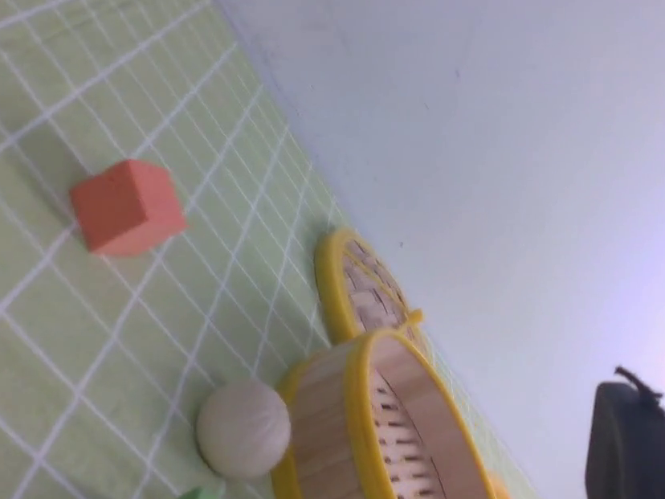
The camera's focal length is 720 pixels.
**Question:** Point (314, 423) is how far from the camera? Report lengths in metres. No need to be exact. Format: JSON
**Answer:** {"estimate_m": 0.43}

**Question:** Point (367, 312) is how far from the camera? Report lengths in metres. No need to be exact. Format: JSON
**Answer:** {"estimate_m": 0.64}

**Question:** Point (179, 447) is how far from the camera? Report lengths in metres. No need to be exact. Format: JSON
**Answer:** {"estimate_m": 0.36}

